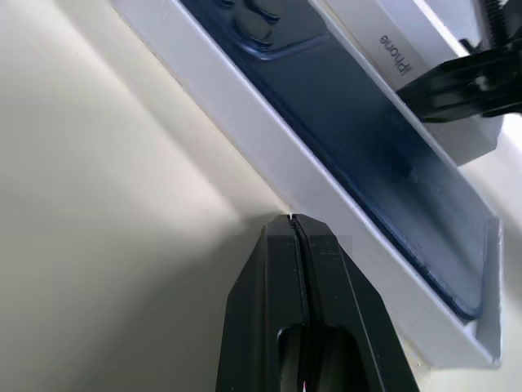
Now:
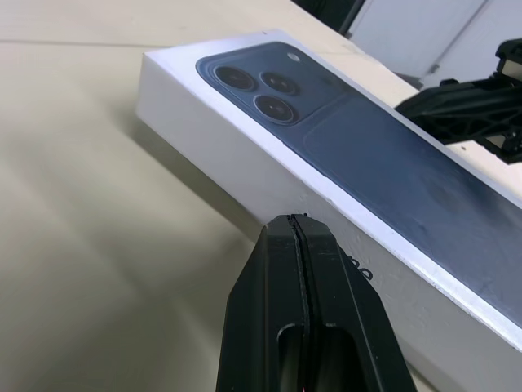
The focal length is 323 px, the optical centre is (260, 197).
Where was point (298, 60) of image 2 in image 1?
out of view
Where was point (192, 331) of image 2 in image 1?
[172, 268]
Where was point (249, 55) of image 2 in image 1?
out of view
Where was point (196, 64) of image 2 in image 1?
out of view
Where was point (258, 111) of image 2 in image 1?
moved
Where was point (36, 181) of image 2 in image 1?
out of view
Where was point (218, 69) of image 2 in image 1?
out of view
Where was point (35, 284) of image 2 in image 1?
out of view
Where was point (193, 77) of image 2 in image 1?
out of view
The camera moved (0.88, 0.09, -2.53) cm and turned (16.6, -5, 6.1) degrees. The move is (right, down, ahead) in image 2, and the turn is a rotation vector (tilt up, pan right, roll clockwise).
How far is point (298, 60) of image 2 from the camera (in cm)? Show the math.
In image 1: out of view, so can't triangulate
Depth by eye ≈ 16.0 cm
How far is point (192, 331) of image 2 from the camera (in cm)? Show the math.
In image 1: (172, 268)
Lens distortion: small
Corrected for the turn = (172, 268) rotated by (-16.6, 5, -6.1) degrees = (207, 382)
Disparity in y = 382 − 331 = 51 px
Pixels from centre = 382 − 197 = 185 px
Depth = (focal length × move down − pixels from centre × move ahead) ÷ disparity = (323 × 0.09 − 185 × (-2.53)) ÷ 51 = (29.07 − (-468.05)) ÷ 51 = 497.12 ÷ 51 = 9.7 cm
